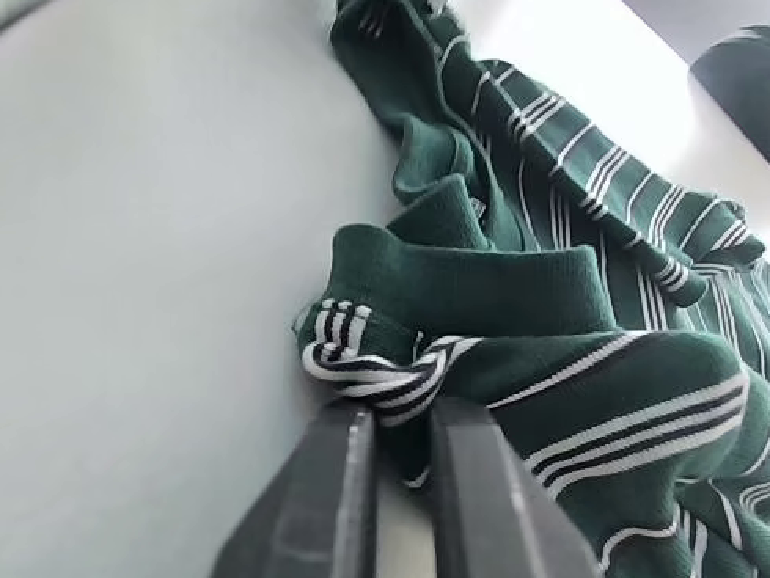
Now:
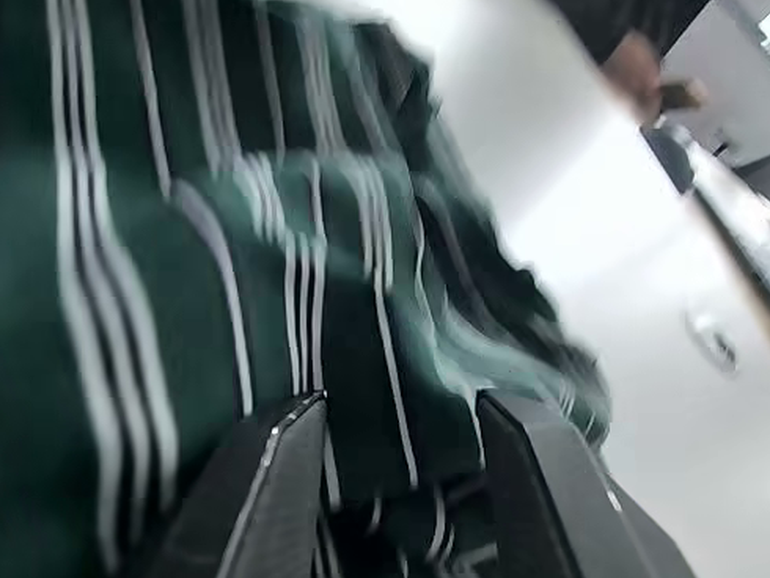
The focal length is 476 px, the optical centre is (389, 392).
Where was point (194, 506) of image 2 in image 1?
on the gripper
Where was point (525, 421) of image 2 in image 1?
on the gripper
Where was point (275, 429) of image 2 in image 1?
on the gripper
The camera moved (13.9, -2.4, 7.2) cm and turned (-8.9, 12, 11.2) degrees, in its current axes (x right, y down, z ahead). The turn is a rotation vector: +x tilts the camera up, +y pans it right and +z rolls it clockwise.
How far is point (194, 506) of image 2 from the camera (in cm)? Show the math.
In image 1: it moves with the camera, so can't triangulate
Depth by eye ≈ 6.2 cm
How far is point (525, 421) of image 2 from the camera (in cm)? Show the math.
In image 1: it moves with the camera, so can't triangulate
Depth by eye ≈ 7.5 cm
